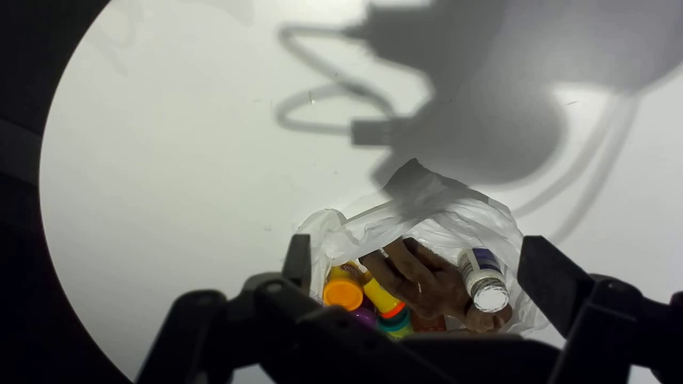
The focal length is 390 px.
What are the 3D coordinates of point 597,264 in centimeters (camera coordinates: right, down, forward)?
(33.6, 9.2, 51.8)

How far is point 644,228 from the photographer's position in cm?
48.6

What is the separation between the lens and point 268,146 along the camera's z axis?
18.55 inches

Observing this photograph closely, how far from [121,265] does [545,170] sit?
0.596 m

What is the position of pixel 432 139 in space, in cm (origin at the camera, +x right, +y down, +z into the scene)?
(10.3, -6.4, 45.2)

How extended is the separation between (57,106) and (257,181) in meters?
0.251

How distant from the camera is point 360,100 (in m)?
0.436

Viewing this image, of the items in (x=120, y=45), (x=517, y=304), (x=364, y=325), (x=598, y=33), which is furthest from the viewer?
(x=517, y=304)

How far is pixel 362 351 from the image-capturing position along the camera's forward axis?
0.083 m

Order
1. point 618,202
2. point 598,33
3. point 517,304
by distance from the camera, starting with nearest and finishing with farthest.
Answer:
point 598,33 < point 618,202 < point 517,304

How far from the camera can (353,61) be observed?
417 mm

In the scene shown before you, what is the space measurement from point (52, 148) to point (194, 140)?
0.189 meters

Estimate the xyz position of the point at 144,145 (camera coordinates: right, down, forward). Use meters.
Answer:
(-0.245, -0.060, 0.484)

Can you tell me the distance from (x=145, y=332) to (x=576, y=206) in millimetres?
672

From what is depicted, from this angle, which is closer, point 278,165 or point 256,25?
point 256,25

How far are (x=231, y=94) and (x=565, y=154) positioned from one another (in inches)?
15.27

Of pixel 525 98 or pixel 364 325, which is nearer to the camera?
pixel 364 325

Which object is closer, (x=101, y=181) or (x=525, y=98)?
(x=525, y=98)

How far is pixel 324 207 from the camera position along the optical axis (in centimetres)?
50.6

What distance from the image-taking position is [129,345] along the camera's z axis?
0.671 metres

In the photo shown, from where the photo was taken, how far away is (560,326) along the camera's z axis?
0.133 metres

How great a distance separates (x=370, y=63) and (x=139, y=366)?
65.7 cm

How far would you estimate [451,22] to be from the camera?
0.392 metres
